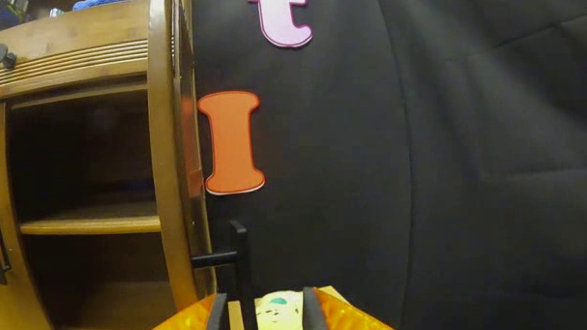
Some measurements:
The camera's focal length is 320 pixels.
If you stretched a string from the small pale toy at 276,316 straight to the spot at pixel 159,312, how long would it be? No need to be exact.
Approx. 281mm.

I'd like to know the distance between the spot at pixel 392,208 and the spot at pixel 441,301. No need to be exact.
Approx. 413mm.

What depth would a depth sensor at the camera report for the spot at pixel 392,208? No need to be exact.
Approx. 998mm.

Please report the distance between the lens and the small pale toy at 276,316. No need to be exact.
Approx. 657mm.

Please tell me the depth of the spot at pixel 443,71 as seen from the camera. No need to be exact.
Approx. 859mm.

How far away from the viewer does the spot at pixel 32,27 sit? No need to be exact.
Approx. 340mm.

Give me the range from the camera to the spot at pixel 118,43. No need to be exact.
Approx. 381mm.

